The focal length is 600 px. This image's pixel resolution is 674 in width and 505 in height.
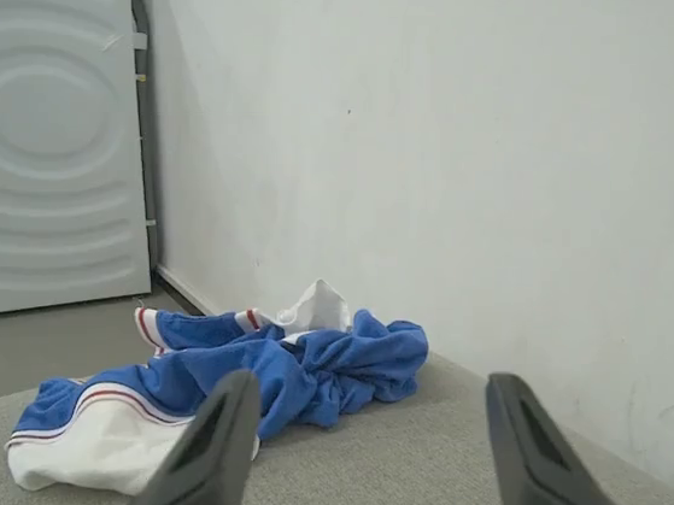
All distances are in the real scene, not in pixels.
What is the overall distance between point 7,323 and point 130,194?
464 mm

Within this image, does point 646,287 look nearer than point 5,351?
Yes

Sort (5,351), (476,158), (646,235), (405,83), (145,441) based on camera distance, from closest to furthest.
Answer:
(145,441) < (646,235) < (476,158) < (405,83) < (5,351)

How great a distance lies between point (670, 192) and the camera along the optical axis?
1.626ft

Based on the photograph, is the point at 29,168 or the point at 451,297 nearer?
the point at 451,297

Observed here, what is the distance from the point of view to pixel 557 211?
598mm

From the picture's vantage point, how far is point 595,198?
0.559 m

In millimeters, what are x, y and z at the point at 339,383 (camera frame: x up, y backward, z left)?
(-99, -445, -1)

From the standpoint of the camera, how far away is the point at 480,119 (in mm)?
678

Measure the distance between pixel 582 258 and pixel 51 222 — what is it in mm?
1384

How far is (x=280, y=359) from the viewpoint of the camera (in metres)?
0.407

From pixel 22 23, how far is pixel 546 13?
1.264 metres

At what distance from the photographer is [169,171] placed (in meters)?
1.672

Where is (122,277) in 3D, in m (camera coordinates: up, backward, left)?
(-0.073, -1.698, 0.596)

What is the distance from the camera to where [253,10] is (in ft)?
3.713

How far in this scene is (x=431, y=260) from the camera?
774 millimetres

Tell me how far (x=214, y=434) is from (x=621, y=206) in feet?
1.725

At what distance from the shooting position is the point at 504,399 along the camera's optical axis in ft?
0.316

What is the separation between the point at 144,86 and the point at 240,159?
23.11 inches

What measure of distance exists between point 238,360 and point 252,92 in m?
0.849

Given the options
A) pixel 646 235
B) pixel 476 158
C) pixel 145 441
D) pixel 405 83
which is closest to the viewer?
pixel 145 441

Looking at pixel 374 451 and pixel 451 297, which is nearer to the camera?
pixel 374 451

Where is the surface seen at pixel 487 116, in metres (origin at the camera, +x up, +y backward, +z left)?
(0.150, -0.668, -0.166)
